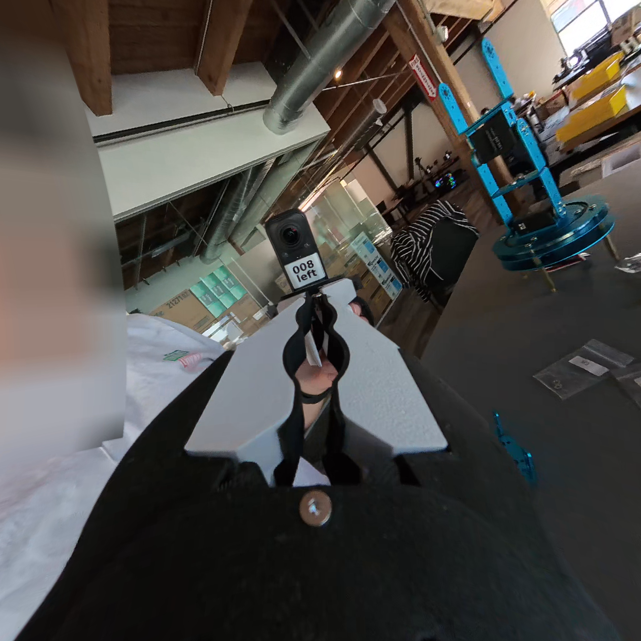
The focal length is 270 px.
> Check which of the spot at <122, 202> and the spot at <21, 626> is farther from the camera.
Options: the spot at <21, 626> | the spot at <122, 202>
the spot at <122, 202>
> Where along the depth axis is the spot at <160, 45>, counting from the camera?
Options: 415 cm | 238 cm
238 cm
> Depth to the spot at <573, 21>, please.
Options: 1050 cm | 4978 cm | 2286 cm | 482 cm
482 cm
